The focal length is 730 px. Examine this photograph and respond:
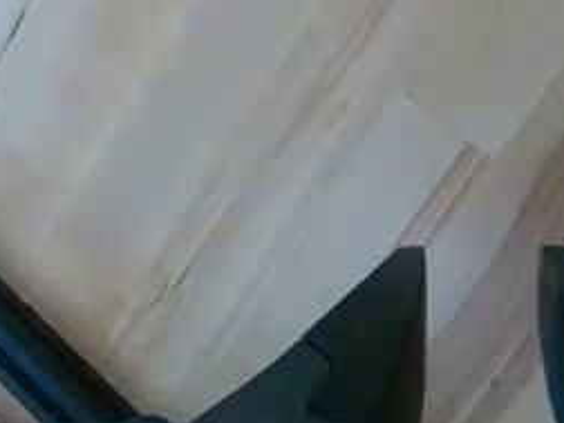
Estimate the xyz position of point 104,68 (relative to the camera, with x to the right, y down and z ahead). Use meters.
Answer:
(-0.072, -0.060, 0.318)

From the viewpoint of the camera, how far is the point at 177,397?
0.31 meters

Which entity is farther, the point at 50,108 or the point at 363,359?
the point at 50,108

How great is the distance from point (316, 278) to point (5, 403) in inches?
6.09

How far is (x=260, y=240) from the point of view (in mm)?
291

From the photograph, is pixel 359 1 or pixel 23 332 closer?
pixel 359 1

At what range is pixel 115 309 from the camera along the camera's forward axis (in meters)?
0.33

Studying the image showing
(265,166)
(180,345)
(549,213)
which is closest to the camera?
(549,213)

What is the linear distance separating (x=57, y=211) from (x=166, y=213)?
0.06m

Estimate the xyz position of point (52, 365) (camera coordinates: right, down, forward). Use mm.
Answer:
(-91, 62, 325)

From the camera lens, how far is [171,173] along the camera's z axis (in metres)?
0.31

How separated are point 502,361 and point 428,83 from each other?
102mm

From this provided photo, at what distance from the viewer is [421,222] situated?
0.26 meters

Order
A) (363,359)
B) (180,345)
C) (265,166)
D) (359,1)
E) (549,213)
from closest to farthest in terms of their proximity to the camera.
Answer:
(363,359) → (549,213) → (359,1) → (265,166) → (180,345)

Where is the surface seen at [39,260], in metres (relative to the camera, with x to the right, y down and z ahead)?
(-0.102, 0.020, 0.341)

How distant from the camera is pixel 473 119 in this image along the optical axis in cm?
24.8

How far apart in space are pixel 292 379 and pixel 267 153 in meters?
0.22

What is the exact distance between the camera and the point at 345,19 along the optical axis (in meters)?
0.27

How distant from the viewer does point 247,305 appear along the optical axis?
29.6cm

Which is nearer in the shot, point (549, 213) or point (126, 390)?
point (549, 213)

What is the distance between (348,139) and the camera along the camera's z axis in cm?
27.1

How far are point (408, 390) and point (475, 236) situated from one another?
7.14 inches

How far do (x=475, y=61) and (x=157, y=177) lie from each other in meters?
0.14
